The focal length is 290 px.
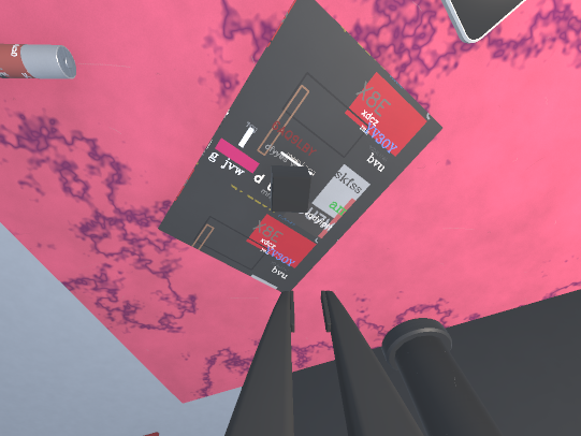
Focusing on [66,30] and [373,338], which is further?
[373,338]

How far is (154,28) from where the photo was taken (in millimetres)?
215

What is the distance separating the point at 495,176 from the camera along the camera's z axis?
0.957 ft

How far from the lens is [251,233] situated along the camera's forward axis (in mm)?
261

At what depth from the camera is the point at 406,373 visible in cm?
34.7

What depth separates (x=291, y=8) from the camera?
19.0 centimetres

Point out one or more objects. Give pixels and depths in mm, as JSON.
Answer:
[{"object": "cube", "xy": [290, 189], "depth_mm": 214}, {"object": "battery", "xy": [11, 60], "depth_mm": 199}, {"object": "book", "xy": [299, 124], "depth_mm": 221}]

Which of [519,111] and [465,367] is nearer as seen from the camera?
[519,111]

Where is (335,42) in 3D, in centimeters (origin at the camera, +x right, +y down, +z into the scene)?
(3.0, -11.6, 19.9)

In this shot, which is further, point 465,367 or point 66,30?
point 465,367

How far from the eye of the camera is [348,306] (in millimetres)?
358

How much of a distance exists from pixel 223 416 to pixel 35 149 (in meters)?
2.416

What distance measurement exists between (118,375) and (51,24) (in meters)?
2.152

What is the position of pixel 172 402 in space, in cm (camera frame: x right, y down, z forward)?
(-82.4, 129.5, 195.7)

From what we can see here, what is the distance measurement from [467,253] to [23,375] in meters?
2.482

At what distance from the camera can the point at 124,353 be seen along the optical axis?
66.87 inches

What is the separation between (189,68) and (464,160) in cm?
25.7

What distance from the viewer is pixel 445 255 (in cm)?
33.3
